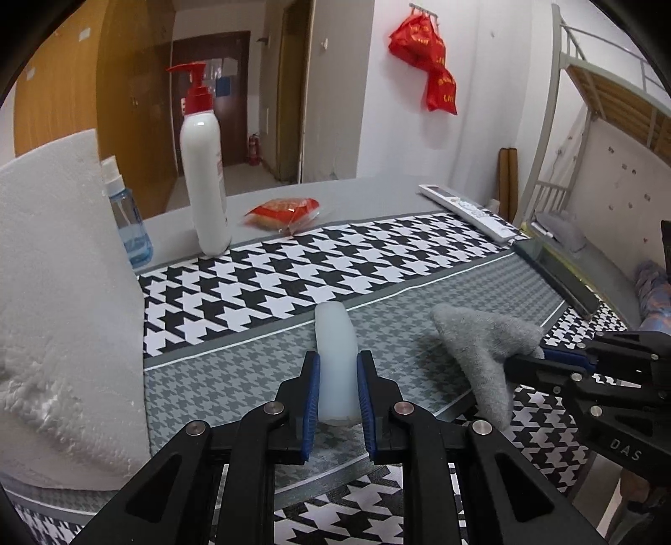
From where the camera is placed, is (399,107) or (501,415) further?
(399,107)

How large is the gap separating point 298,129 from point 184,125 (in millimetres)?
2567

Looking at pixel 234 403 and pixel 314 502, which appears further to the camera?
pixel 234 403

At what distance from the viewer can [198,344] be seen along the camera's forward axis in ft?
0.546

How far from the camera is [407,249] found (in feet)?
0.920

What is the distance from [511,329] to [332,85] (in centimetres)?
162.3

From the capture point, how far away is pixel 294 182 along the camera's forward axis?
2.486 meters

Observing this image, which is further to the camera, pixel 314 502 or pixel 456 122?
pixel 456 122

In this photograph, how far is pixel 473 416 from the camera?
13.8 cm

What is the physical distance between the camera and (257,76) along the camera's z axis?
2404mm

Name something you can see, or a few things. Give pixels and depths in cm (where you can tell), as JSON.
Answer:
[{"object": "white foam sheet", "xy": [53, 293]}, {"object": "sock", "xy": [481, 349], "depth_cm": 12.6}, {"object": "pale translucent soft strip", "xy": [336, 361], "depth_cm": 12.4}, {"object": "houndstooth cloth", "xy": [294, 267], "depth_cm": 24.1}]

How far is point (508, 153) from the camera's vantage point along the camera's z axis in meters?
1.592

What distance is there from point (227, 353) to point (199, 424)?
0.103m

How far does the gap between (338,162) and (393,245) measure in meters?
1.303

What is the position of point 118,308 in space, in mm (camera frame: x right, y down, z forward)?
(-147, 11, 127)

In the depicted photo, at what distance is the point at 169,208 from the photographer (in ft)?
6.631

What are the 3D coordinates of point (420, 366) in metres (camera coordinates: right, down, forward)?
(0.058, 0.052, 0.168)

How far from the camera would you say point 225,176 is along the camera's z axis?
2.722 metres
